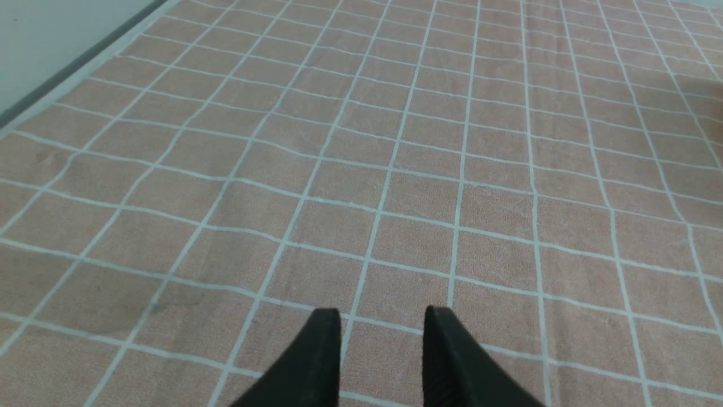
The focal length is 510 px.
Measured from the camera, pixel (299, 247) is 0.28 m away.
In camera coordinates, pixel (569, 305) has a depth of 0.27 m.
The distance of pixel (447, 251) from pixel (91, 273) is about 0.19 m.
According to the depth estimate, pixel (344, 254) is 0.28 m from the camera.
